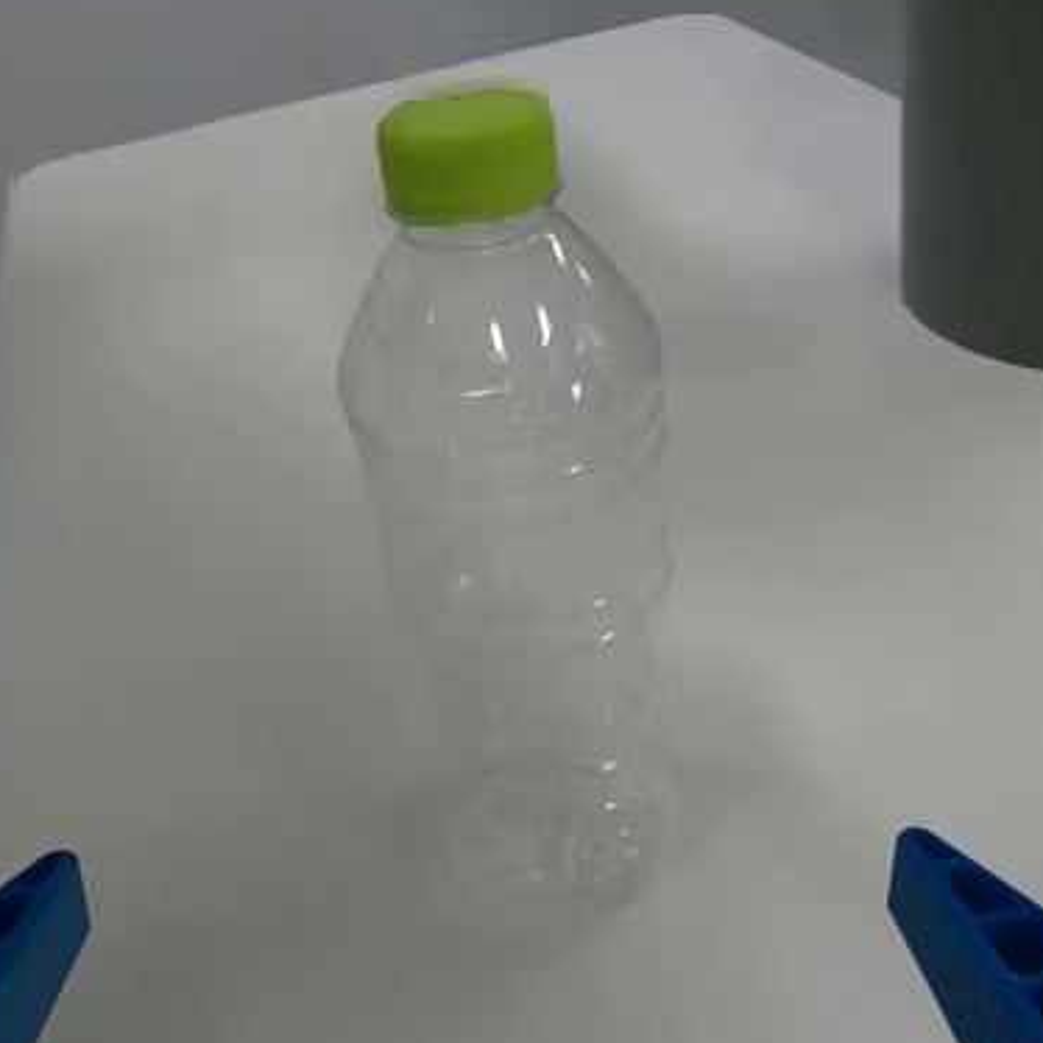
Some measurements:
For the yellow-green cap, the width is 2.9 centimeters.
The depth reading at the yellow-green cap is 18.0 centimeters.
